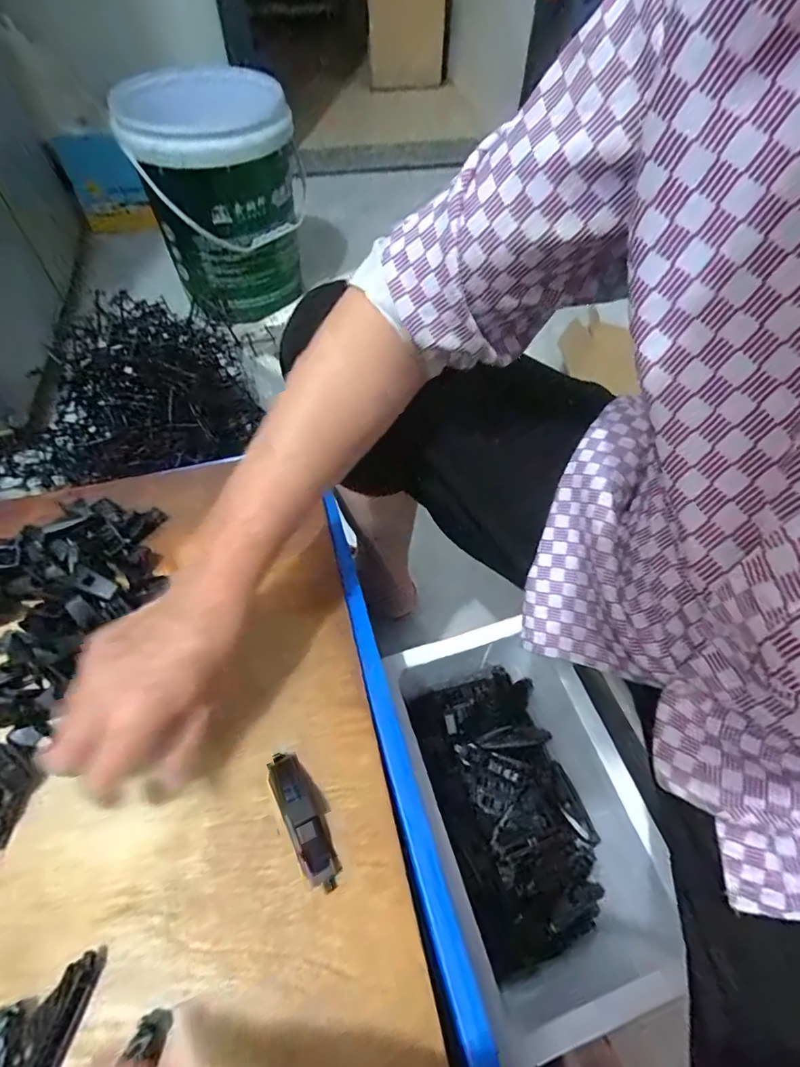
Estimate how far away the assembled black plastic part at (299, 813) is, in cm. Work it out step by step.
Opposite edges: (281, 752), (332, 889)
Real span ~ 9.3 cm
Span in pixels = sqrt((332 - 281)**2 + (889 - 752)**2) = 146 px
Focal length ~ 500 px
Distance = focal length * real span / span in pixels = 500 * 9.3 / 146 = 31.8 cm
